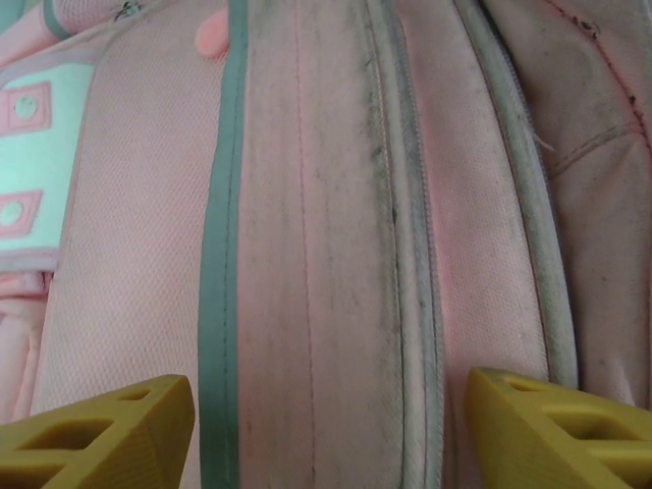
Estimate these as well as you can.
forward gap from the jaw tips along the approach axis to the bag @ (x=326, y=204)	28 mm.
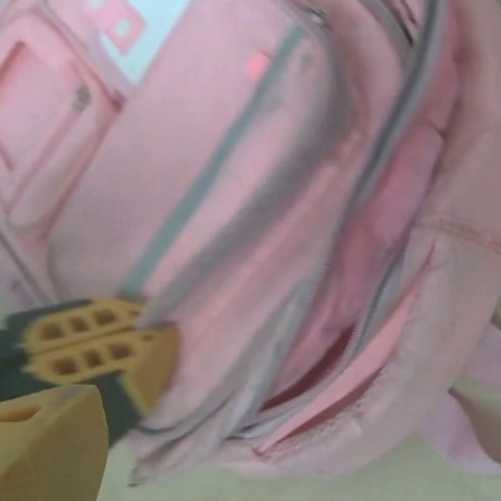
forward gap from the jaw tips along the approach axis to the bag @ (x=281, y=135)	191 mm.
